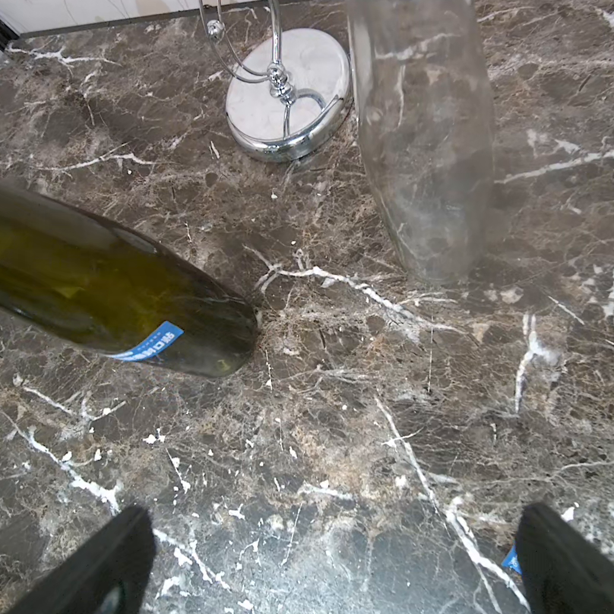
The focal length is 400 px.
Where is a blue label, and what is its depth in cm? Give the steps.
Location: (168, 332)
Edges: (124, 360), (177, 327)
Size in the image = sqrt((177 - 124)**2 + (360 - 327)**2) = 62 px
True size ~ 3.9 cm
Distance = focal length * true size / size in the image = 400 * 3.9 / 62 = 25.2 cm
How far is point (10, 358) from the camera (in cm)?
46.3
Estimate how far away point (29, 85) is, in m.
0.602
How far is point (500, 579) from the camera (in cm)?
27.0
